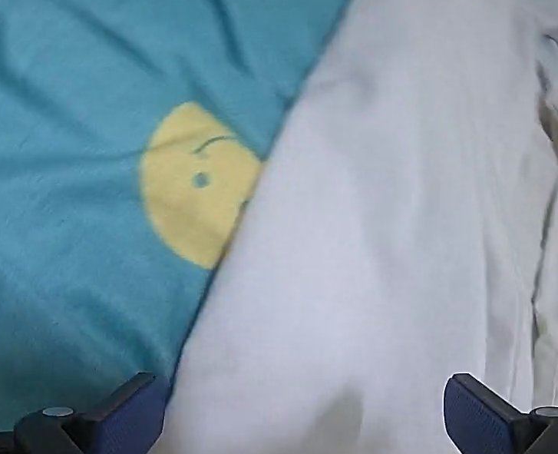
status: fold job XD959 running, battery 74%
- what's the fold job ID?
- The fold job ID is XD959.
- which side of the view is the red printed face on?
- Left side, but it's yellow, not red.
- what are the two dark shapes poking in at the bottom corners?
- Those are the gripper's fingers.
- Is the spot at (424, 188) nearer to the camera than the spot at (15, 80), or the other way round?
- The spot at (15, 80).
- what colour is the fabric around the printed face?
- The fabric around the face is teal blue.
